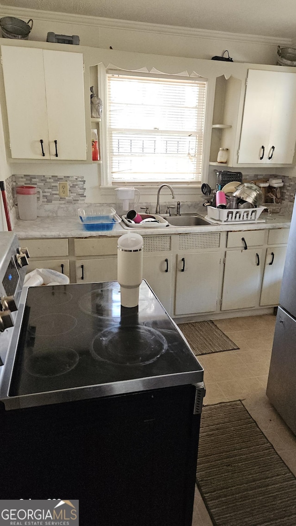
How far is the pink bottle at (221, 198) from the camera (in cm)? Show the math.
Edges: (221, 190), (221, 208)
Real span: about 16.7 cm
Span in the image = 208 - 190 = 18 px
Focal length: about 340 px
Depth = focal length * real span / span in the image = 340 * 16.7 / 18 = 315.4 cm
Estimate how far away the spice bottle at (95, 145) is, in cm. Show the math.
Edges: (94, 129), (95, 161)
Real span: about 28.2 cm
Span in the image = sqrt((95 - 94)^2 + (161 - 129)^2) = 32 px
Depth = focal length * real span / span in the image = 340 * 28.2 / 32 = 299.6 cm
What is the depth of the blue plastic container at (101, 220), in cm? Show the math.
Edges: (79, 218), (120, 218)
Real span: about 32.9 cm
Span in the image = 120 - 79 = 41 px
Depth = focal length * real span / span in the image = 340 * 32.9 / 41 = 272.8 cm
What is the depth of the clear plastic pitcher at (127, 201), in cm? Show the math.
Edges: (125, 186), (125, 214)
Real span: about 26.5 cm
Span in the image = 214 - 186 = 28 px
Depth = focal length * real span / span in the image = 340 * 26.5 / 28 = 321.8 cm
